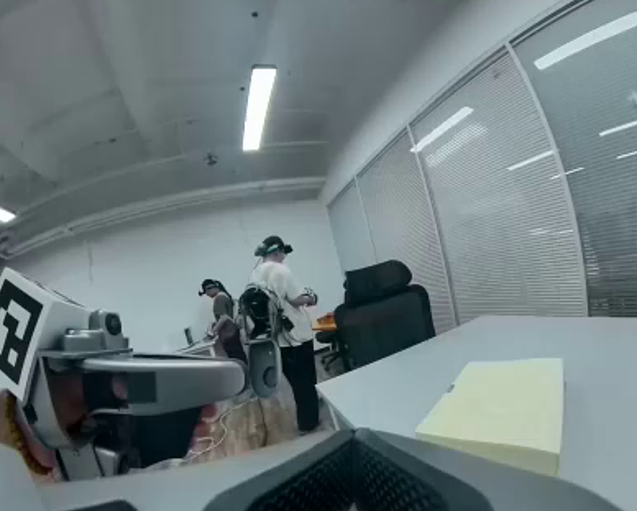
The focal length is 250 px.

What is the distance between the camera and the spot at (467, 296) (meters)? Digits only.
1.74
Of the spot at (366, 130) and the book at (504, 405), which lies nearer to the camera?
book at (504, 405)
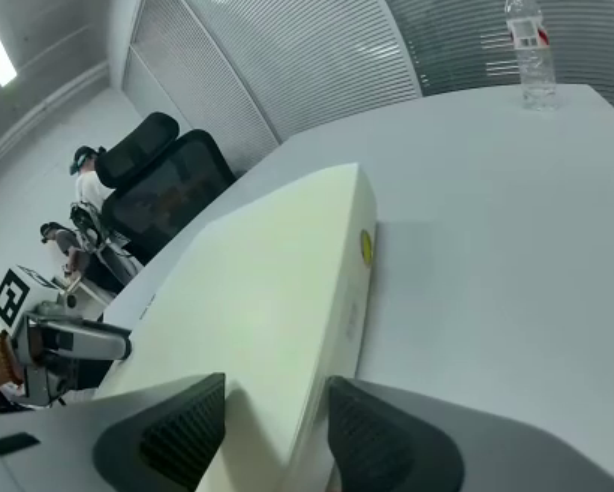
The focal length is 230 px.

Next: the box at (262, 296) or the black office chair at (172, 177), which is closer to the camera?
box
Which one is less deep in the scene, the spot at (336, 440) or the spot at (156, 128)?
spot at (336, 440)
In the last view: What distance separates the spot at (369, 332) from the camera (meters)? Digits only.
0.16
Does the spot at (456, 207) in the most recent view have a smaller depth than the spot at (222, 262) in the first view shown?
Yep.
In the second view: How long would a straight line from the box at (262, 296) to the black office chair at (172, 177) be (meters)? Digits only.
0.82
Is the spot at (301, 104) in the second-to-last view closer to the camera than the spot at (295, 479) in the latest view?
Nope.
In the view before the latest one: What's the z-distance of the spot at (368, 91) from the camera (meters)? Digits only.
2.58
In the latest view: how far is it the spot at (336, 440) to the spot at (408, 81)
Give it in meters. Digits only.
1.29
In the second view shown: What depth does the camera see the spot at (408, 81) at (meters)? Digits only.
0.93
